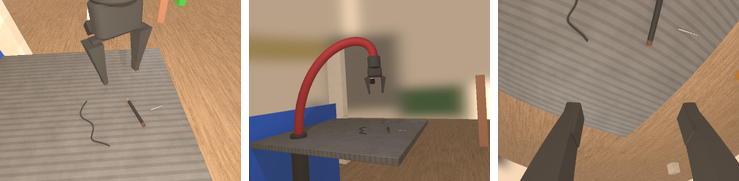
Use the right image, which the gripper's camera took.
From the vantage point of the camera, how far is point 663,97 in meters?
0.402

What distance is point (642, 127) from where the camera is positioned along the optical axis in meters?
1.711

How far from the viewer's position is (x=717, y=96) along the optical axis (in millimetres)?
1383

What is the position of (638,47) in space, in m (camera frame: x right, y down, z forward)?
(0.042, -0.089, 0.304)

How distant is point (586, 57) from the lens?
319 millimetres

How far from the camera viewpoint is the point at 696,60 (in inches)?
12.64

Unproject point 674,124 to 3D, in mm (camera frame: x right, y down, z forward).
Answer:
(665, 414, 1690)

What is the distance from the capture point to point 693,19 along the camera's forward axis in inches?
10.04

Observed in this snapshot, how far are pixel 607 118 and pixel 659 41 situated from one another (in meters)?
0.283

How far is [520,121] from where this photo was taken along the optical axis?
1.691m

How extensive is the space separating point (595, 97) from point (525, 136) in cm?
220.1

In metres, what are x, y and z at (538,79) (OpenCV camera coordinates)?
(-0.212, -0.027, 0.359)

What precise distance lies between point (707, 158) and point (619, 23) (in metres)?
0.266

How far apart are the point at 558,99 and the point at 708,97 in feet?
4.857

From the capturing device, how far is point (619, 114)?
0.450 m

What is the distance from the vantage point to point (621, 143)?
1.960m
